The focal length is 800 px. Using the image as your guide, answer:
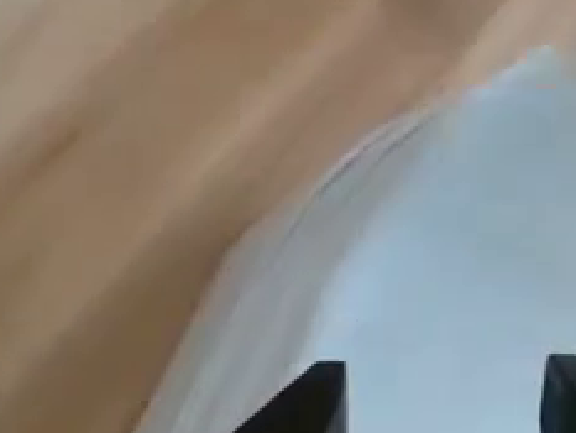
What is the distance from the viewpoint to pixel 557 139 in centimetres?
31.7

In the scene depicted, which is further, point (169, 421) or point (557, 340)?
point (557, 340)

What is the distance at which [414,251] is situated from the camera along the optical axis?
0.279m

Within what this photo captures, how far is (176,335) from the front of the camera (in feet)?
0.794

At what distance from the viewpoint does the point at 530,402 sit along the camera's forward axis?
0.289m

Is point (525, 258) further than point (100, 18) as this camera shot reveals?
Yes

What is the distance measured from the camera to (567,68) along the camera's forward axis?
327mm

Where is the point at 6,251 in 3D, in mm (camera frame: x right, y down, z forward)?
(-77, 10, 227)

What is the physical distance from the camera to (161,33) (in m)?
0.257

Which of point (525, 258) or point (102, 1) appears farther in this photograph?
point (525, 258)

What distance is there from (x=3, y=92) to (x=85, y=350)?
2.99 inches

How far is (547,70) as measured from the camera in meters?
0.322

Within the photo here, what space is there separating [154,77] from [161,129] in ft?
0.054

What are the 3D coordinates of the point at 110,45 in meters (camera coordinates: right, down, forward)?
(-0.053, -0.051, 0.249)

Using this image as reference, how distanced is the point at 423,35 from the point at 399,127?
0.129 ft

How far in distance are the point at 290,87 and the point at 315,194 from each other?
1.45 inches

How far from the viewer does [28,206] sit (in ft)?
0.759

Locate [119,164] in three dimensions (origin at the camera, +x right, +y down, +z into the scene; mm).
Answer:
(-49, -15, 244)

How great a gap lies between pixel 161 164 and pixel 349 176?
6.5cm

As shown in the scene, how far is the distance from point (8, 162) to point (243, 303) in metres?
0.079

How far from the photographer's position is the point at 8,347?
22.3 centimetres
